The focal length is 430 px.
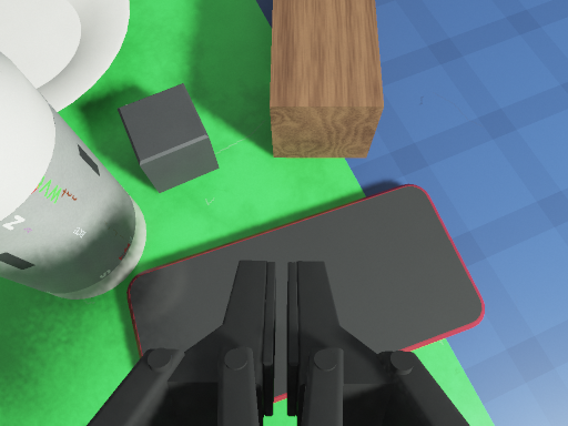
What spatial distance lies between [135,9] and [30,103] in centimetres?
16.9

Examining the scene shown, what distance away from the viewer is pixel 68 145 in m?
0.132

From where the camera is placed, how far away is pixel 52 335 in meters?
0.186

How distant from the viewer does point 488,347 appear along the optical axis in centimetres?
18.3

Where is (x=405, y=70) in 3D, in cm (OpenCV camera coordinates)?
(6.7, -7.9, 23.6)

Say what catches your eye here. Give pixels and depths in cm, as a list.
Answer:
- block (169, 138): 18.4 cm
- phone (368, 269): 18.6 cm
- plate (62, 42): 24.0 cm

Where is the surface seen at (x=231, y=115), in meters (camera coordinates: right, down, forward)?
(-0.028, -0.051, 0.225)

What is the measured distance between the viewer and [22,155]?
0.110 metres

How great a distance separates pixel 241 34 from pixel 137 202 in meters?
0.114

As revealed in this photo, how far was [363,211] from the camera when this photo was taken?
0.643ft

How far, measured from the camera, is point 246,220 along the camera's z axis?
0.204 m

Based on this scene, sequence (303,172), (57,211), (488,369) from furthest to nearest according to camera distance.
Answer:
(303,172), (488,369), (57,211)

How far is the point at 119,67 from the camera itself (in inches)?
9.37

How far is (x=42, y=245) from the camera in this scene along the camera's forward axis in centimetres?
13.5

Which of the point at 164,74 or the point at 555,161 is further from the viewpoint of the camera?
the point at 164,74

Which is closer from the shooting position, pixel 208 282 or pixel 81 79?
pixel 208 282

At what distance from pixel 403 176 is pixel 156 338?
137 millimetres

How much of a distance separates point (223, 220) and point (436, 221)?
0.324 feet
